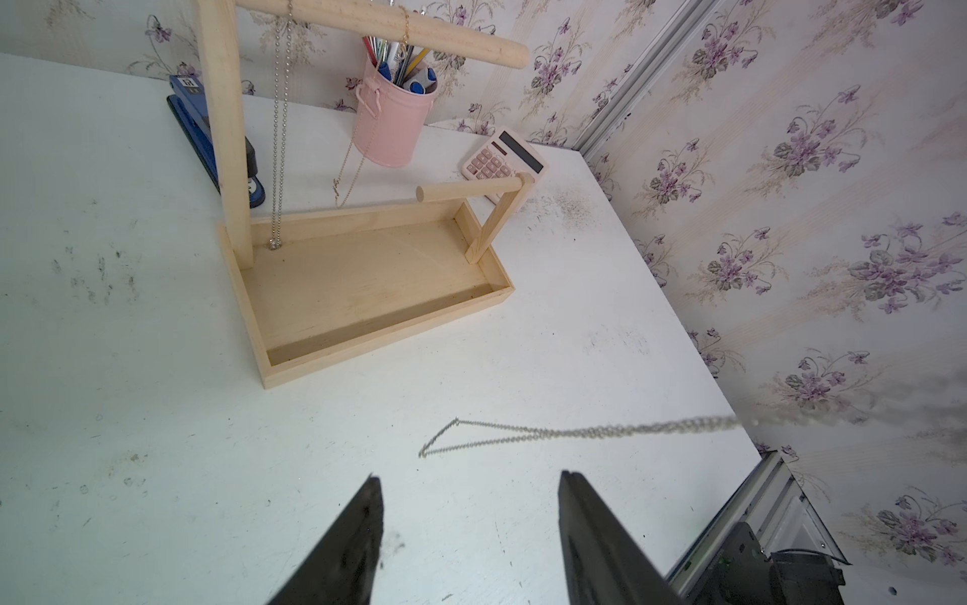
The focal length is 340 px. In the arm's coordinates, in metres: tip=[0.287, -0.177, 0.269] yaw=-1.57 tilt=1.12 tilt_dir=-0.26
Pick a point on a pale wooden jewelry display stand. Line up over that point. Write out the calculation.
Pale wooden jewelry display stand: at (370, 276)
Going straight down, the gripper lands at: (334, 524)
Offset right in the image ≈ -0.013 m (measured parallel to the ground, though from here the point appears right of the landing spot)
Offset up in the image ≈ 0.236 m
Image right, in the arm's axes = (cos(yaw), sin(yaw)) = (cos(-1.57), sin(-1.57)) = (0.001, -1.000)
Image up, in the arm's axes = (-sin(yaw), cos(yaw)) = (1.000, 0.001)
Move = offset right × image right + offset up × image up = -0.013 × (0.001, -1.000) + 0.236 × (1.000, 0.001) = (0.236, 0.013) m
Target = tip + move = (0.287, -0.177) + (0.236, 0.013) = (0.523, -0.164) m
Distance to move = √(0.236² + 0.013²) = 0.236 m
Lined up before the move (within 0.02 m)? 0.236 ≥ 0.02, so no
